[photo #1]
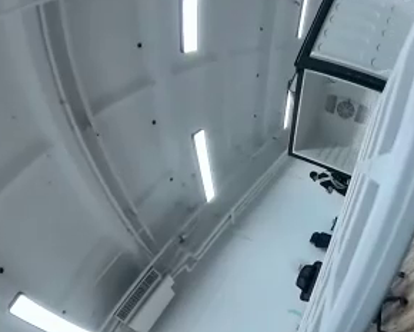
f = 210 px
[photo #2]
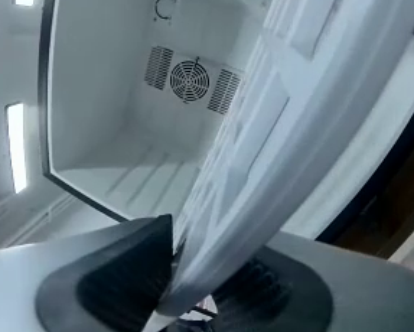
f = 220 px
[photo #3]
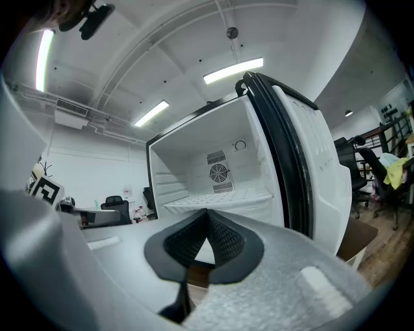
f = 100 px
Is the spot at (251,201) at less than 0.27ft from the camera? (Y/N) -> N.
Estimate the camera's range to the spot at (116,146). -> The spot at (116,146) is at a depth of 7.8ft.
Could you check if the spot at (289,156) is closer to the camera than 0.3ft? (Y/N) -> N.
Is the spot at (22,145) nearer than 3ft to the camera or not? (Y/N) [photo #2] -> N.
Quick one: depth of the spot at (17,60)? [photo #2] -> The spot at (17,60) is at a depth of 5.8ft.
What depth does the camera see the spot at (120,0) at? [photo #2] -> The spot at (120,0) is at a depth of 0.8ft.
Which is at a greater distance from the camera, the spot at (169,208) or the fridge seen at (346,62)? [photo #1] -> For the spot at (169,208) versus the fridge seen at (346,62), the deeper object is the spot at (169,208).
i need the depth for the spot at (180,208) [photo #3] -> The z-distance from the camera to the spot at (180,208) is 1.0ft.
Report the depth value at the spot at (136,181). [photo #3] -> The camera sees the spot at (136,181) at a depth of 9.1ft.
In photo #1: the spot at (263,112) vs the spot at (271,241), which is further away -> Seen from the camera, of the spot at (263,112) and the spot at (271,241) the further one is the spot at (263,112).
